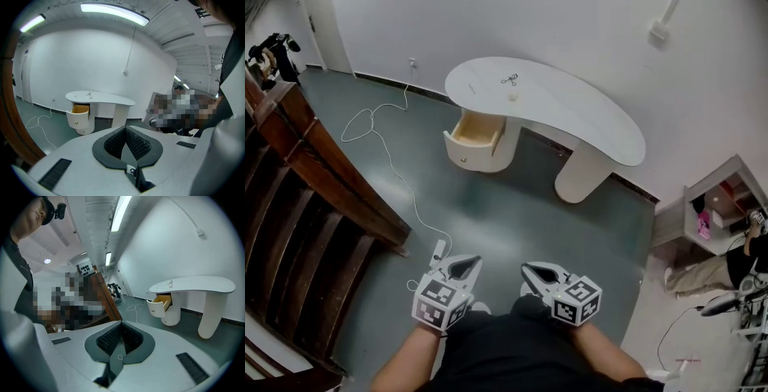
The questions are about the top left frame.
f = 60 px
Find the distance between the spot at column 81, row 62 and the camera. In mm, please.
It's roughly 952 mm from the lens.

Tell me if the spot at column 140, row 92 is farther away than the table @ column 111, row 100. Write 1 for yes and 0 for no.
1

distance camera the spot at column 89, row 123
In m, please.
It's roughly 0.885 m from the lens.

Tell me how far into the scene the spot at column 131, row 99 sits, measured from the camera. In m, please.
Depth: 1.513 m.

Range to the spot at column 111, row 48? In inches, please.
Depth: 40.1 in.

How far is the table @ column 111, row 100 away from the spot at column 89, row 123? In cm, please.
I'd say 56.3 cm.

